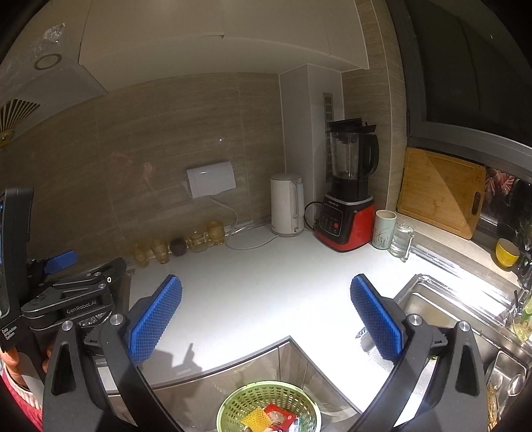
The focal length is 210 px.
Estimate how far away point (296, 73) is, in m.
0.692
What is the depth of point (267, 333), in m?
0.450
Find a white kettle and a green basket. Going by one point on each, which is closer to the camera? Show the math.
White kettle: pixel (287, 186), depth ≈ 79.0 cm
Green basket: pixel (255, 395), depth ≈ 45.1 cm
Depths: 45.1 < 79.0
Answer: green basket
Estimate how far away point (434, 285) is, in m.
0.495
